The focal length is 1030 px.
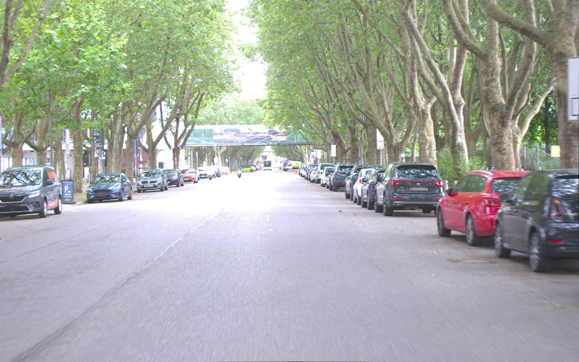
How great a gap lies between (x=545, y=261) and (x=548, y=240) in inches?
12.9

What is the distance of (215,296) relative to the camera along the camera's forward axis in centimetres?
1226

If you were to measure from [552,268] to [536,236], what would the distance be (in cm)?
75

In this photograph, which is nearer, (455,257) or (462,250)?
(455,257)

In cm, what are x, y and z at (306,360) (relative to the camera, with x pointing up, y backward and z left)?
(-143, -809, -15)

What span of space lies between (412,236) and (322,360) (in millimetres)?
14421

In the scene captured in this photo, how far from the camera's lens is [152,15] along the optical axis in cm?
6095

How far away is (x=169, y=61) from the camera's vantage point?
232ft

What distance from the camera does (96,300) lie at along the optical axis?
39.4ft

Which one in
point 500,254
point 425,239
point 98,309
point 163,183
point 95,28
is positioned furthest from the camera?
point 163,183

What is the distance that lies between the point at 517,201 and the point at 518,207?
39cm

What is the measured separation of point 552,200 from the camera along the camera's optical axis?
14.5 m

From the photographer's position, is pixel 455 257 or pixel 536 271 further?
pixel 455 257

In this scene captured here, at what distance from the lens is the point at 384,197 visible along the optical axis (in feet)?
112

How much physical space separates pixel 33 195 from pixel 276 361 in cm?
2694

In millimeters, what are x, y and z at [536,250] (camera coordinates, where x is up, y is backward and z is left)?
(-1067, -15222, -3660)

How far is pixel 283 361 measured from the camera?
8081 mm

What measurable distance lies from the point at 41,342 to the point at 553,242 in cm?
793

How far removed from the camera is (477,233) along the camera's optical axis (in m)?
19.6

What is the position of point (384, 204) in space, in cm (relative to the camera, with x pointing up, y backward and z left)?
(-90, -3457, -325)

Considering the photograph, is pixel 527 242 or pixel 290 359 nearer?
pixel 290 359

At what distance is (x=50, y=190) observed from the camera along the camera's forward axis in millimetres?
34078

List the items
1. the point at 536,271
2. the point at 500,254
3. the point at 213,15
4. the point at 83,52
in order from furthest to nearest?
the point at 213,15 → the point at 83,52 → the point at 500,254 → the point at 536,271
